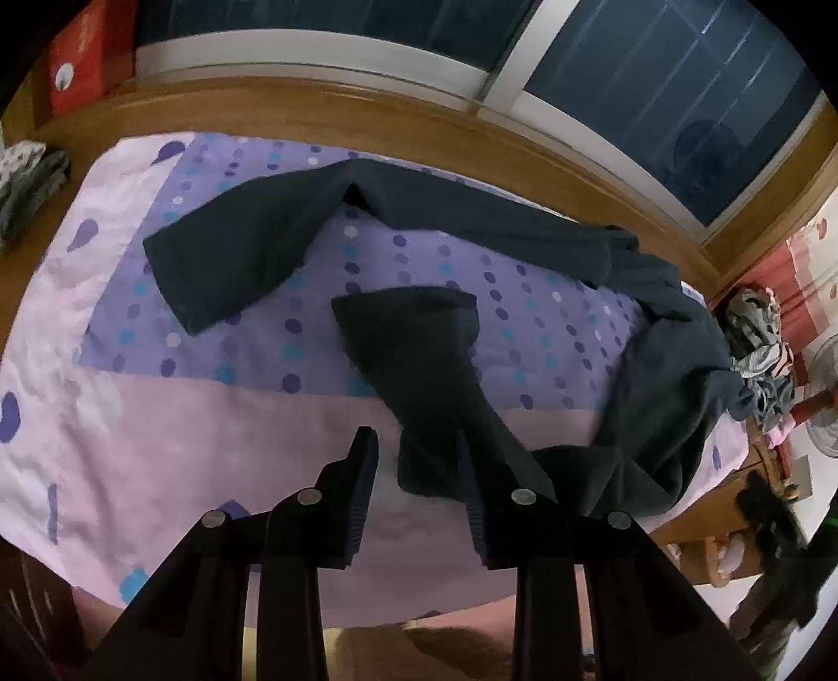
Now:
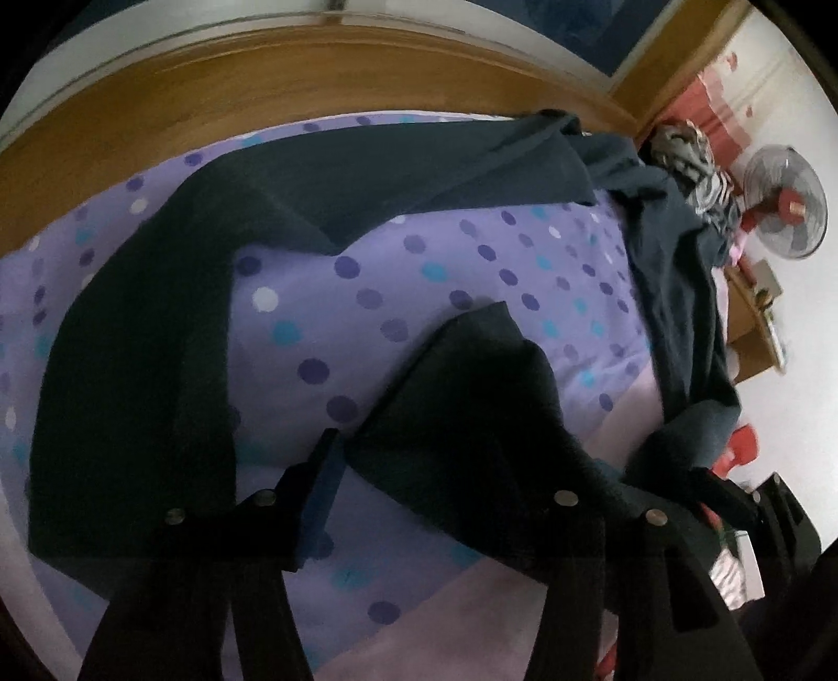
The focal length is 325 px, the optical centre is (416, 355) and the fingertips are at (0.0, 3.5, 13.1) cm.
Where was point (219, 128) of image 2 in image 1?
[374, 146]
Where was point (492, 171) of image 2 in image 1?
[523, 235]
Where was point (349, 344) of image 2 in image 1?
[376, 268]
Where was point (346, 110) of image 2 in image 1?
[451, 170]
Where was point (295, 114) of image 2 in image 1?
[419, 159]
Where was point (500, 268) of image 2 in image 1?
[493, 289]
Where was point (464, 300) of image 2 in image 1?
[452, 287]
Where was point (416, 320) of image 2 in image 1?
[418, 279]
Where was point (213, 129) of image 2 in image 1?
[370, 145]
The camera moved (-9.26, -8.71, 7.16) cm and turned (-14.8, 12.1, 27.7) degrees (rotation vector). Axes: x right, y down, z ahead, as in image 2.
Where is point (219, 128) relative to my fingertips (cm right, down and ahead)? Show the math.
Same point in image 1: (374, 146)
Lens distortion: too large to triangulate
Depth by eye: about 14.6 cm
Right of the camera: about -13.2 cm
Down from the camera: about -15.2 cm
Offset = (right, down, depth) - fingertips = (-13.2, -15.2, 14.6) - (0.0, 3.5, 13.1) = (-13.2, -18.7, 1.5) cm
Between the fingers? no
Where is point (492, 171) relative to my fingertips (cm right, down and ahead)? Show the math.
Same point in image 1: (523, 235)
Lens distortion: noticeable, but triangulation still works here
Corrected for the turn = (523, 235) rotated by (14.8, -12.1, -27.7) degrees = (367, 109)
Disparity in x = 367 - 492 = -125 px
Pixels from centre = 367 - 416 = -49 px
Depth = (focal length * move right - pixels from centre * move ahead) / disparity = (325 * (-9.26) - (-49) * 7.16) / (-125) = (-3009.5 - (-350.84)) / (-125) = -2658.66 / (-125) = 21.3 cm
Right of the camera: about 5.7 cm
Down from the camera: about -14.0 cm
Offset = (right, down, depth) - fingertips = (5.7, -14.0, 21.3) - (0.0, 3.5, 13.1) = (5.7, -17.5, 8.2) cm
Between the fingers? no
